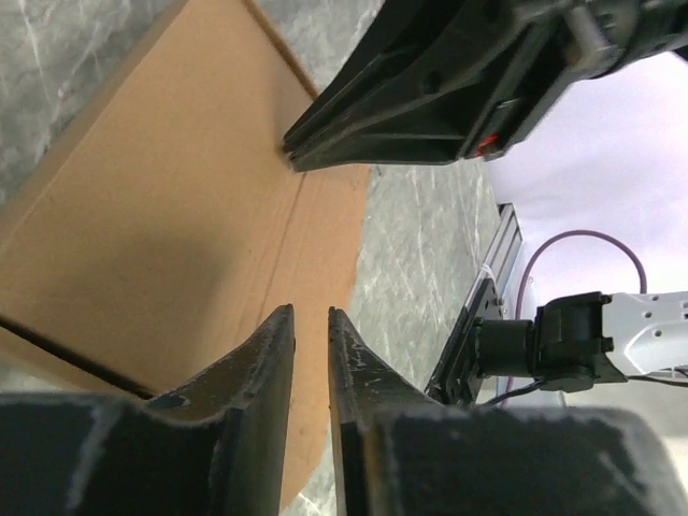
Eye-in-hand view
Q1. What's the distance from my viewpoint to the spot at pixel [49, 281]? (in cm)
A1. 13.0

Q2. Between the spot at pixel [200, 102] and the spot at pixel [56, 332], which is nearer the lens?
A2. spot at pixel [56, 332]

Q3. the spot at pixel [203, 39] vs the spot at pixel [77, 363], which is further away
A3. spot at pixel [203, 39]

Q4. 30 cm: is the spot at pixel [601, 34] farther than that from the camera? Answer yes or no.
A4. No

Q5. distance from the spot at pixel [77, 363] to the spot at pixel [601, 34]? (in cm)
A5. 18.5

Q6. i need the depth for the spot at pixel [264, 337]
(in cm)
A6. 11.2

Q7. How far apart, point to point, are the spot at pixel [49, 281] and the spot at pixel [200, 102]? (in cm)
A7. 9.2

